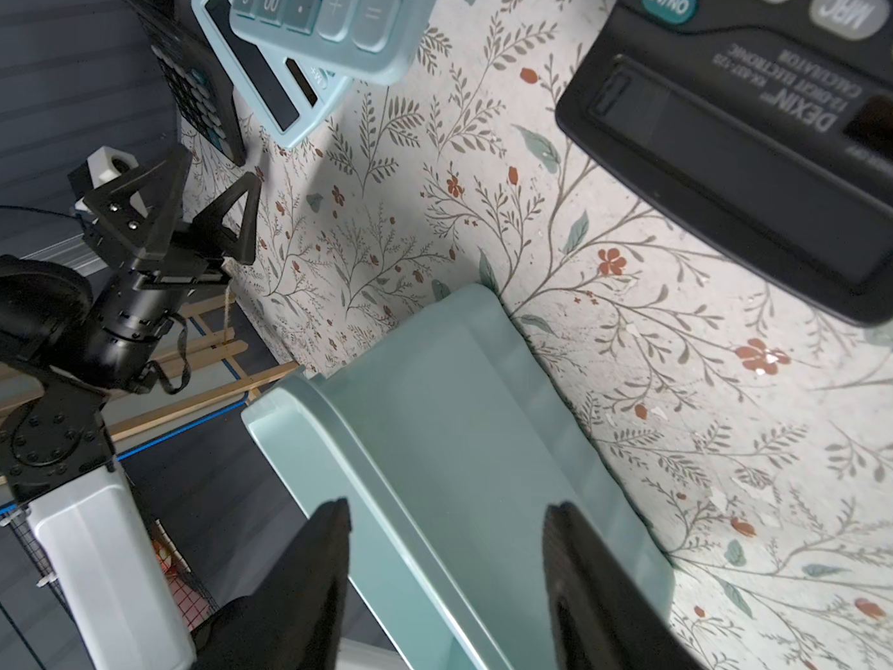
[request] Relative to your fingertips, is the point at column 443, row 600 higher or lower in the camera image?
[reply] Lower
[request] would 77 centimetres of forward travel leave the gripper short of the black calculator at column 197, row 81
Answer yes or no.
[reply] No
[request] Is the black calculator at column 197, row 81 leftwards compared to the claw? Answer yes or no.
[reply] Yes
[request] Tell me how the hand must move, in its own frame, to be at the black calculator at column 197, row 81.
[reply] 24.0 centimetres left, 6.1 centimetres up, 37.3 centimetres forward
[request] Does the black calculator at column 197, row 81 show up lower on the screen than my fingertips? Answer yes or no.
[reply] No
